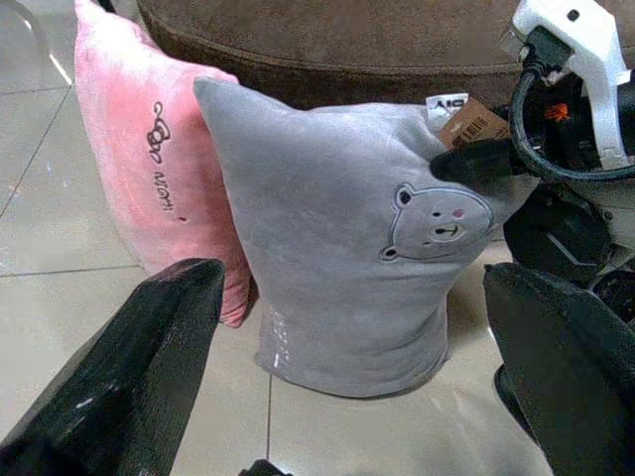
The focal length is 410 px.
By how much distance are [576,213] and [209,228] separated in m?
0.356

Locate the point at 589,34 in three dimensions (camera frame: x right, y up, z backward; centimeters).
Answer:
(12.8, 9.7, -18.9)

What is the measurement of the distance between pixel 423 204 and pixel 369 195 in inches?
1.60

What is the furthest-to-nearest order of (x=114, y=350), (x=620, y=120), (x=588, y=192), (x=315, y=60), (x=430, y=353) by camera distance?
(x=430, y=353) → (x=315, y=60) → (x=588, y=192) → (x=620, y=120) → (x=114, y=350)

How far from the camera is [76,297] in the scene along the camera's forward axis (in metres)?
0.658

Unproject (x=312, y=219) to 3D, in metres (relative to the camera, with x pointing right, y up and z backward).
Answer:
(-0.007, 0.015, -0.336)

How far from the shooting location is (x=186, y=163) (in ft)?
1.266

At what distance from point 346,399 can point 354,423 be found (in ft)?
0.108

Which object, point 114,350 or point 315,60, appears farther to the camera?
point 315,60

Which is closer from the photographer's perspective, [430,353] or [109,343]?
[109,343]

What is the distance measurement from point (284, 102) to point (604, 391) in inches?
15.28

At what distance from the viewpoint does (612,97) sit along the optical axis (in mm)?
199

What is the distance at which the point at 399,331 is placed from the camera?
417mm

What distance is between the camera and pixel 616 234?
0.933ft

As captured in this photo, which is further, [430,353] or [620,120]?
[430,353]

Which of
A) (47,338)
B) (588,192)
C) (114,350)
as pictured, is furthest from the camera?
(47,338)

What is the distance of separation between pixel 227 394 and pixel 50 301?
35.0 centimetres

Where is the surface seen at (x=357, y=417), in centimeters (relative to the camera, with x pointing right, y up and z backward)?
(4.9, -23.8, -53.1)

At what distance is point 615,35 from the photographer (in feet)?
0.635

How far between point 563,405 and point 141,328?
7.4 centimetres

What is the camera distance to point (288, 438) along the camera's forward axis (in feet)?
1.713

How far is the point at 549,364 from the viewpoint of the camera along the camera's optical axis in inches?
2.95

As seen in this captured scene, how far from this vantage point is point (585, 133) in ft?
0.718
